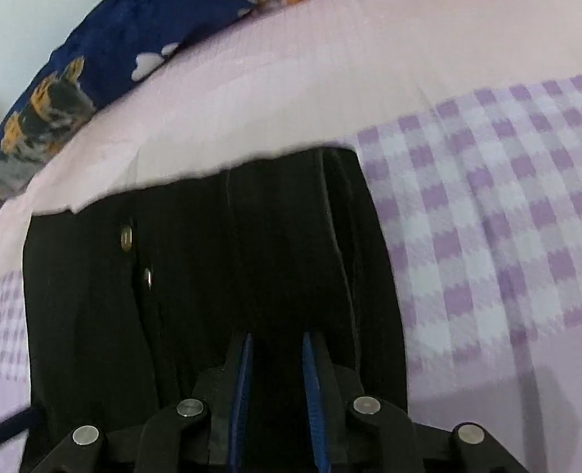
1. Is the spot at (x=343, y=103) nearer the camera than the pants at pixel (x=196, y=276), or is it the reverse?
(a) the spot at (x=343, y=103)
(b) the pants at pixel (x=196, y=276)
b
2. I need to know which is nearer the camera, the spot at (x=448, y=418) or the spot at (x=150, y=199).
(a) the spot at (x=448, y=418)
(b) the spot at (x=150, y=199)
a
3. I want to know how far the spot at (x=40, y=319) is from the camera.
(a) 314 millimeters
(b) 185 millimeters
b
4. If you measured from the camera, would the spot at (x=280, y=107) or the spot at (x=375, y=102) be closer?
(a) the spot at (x=280, y=107)
(b) the spot at (x=375, y=102)
b
5. What's the distance from my viewpoint to the spot at (x=393, y=393)?
(a) 545 millimeters
(b) 249 millimeters
(c) 114 millimeters
c
6. Now find how far the pants at pixel (x=196, y=276) is from the spot at (x=343, y=103).
(a) 88 millimeters
(b) 246 millimeters
(c) 147 millimeters
c
